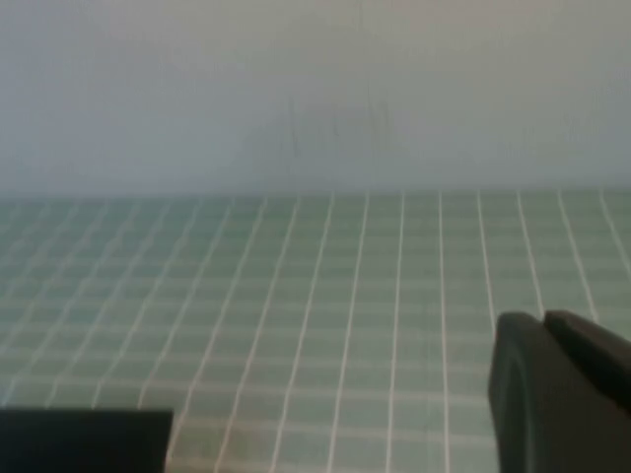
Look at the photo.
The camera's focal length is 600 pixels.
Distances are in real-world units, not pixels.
Prompt: Distance from pixel (575, 191) to pixel (170, 168)?
Response: ~22.4 inches

Prompt: distance from camera to pixel (170, 168)?
Response: ~34.4 inches

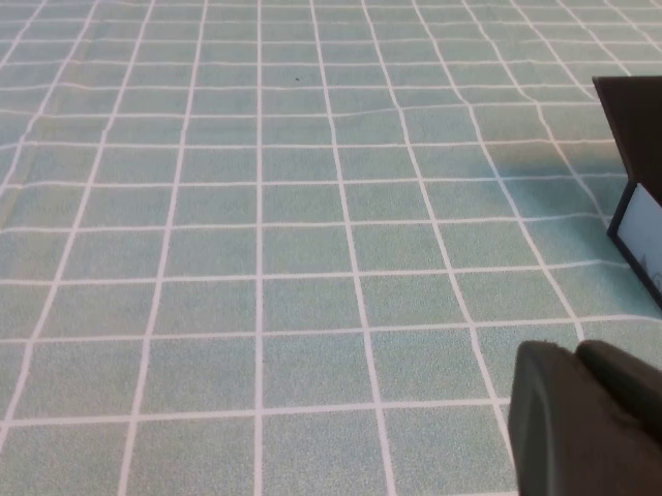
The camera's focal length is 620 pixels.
Prompt: Distance from the case at (637, 155) to pixel (554, 94)?
Response: ~6.2 inches

Prompt: distance from camera to the case at (637, 155)?
Response: ~12.1 inches

